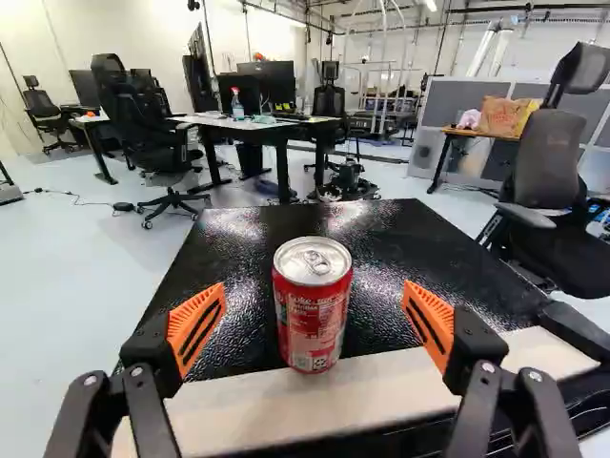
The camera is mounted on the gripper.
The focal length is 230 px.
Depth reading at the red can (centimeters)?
The red can is at a depth of 14.6 cm.
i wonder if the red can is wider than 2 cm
Yes.
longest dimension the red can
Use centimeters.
The longest visible dimension of the red can is 11.0 cm.
